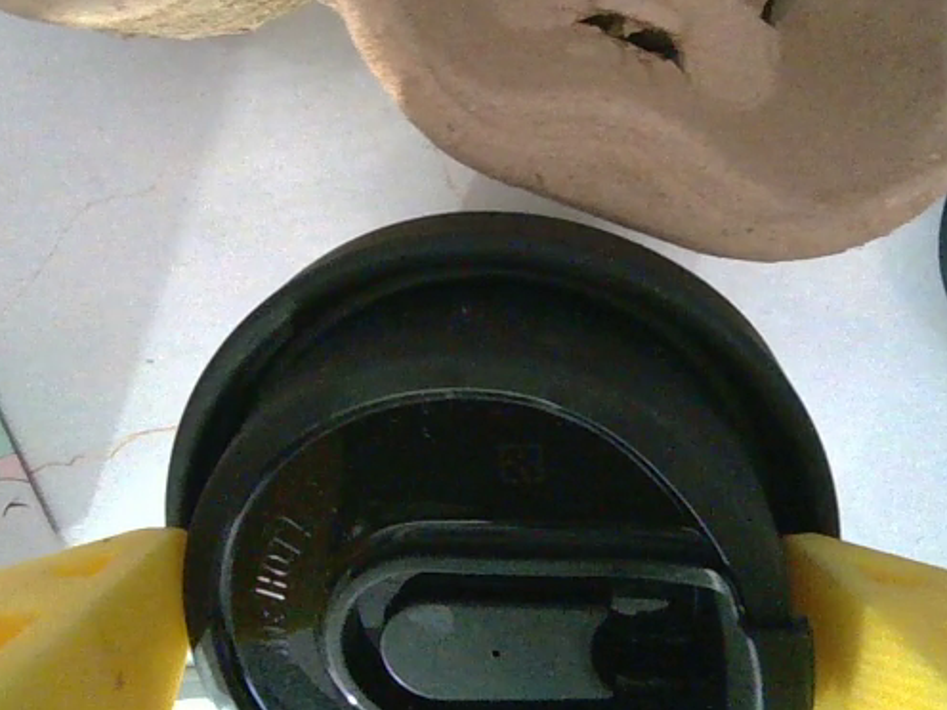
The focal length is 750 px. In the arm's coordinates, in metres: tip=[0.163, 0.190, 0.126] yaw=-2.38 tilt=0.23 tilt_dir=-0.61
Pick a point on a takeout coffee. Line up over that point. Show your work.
Takeout coffee: at (497, 476)
Going straight down, the gripper lands at: (484, 569)
Gap right in the picture ≈ 0.002 m
Gap up in the picture ≈ 0.018 m
Picture right, in the arm's axes = (cos(yaw), sin(yaw)) = (cos(-2.38), sin(-2.38)) = (-0.724, -0.690)
Picture up, in the arm's axes = (-sin(yaw), cos(yaw)) = (0.690, -0.724)
Move = gap right · picture right + gap up · picture up = 0.002 · (-0.724, -0.690) + 0.018 · (0.690, -0.724) = (0.011, -0.014) m
Goal = tip + move = (0.163, 0.190) + (0.011, -0.014) = (0.174, 0.176) m
Distance to move = √(0.011² + (-0.014)²) = 0.018 m
Lined up before the move (within 0.02 m)? 0.018 < 0.02, so yes
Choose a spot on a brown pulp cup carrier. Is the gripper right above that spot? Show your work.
Brown pulp cup carrier: at (631, 73)
Going straight down, the gripper lands at: (484, 569)
Gap right in the picture ≈ 0.022 m
Gap up in the picture ≈ 0.062 m
Picture right, in the arm's axes = (cos(yaw), sin(yaw)) = (cos(-2.38), sin(-2.38)) = (-0.724, -0.690)
Picture up, in the arm's axes = (-sin(yaw), cos(yaw)) = (0.690, -0.724)
Move = gap right · picture right + gap up · picture up = 0.022 · (-0.724, -0.690) + 0.062 · (0.690, -0.724) = (0.027, -0.060) m
Goal = tip + move = (0.163, 0.190) + (0.027, -0.060) = (0.190, 0.130) m
Distance to move = √(0.027² + (-0.060)²) = 0.066 m
Lined up (within 0.02 m)? 0.066 ≥ 0.02, so no
